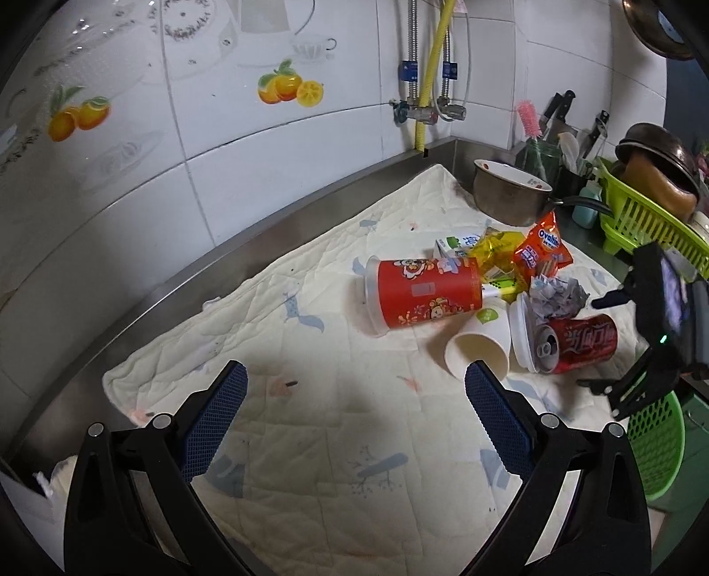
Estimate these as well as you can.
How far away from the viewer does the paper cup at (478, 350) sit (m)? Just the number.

0.25

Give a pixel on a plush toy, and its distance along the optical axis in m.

not in the image

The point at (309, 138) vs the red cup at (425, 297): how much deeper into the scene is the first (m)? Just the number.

0.06

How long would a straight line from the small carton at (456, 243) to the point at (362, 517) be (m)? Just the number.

0.36

